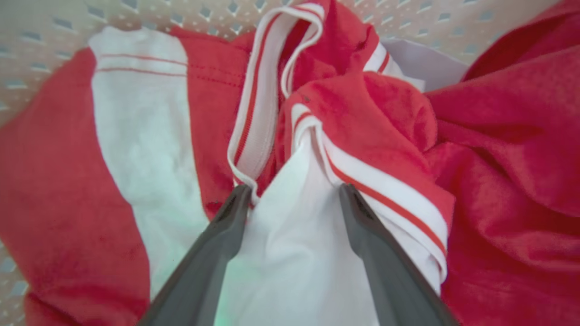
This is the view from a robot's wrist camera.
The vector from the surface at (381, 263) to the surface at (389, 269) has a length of 3 millimeters.
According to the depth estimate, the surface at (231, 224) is 79 millimeters from the camera.
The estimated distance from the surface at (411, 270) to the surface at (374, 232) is 16 millimeters.
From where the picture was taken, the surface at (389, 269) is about 66 millimeters away.
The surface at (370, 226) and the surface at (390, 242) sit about 9 millimeters from each other.
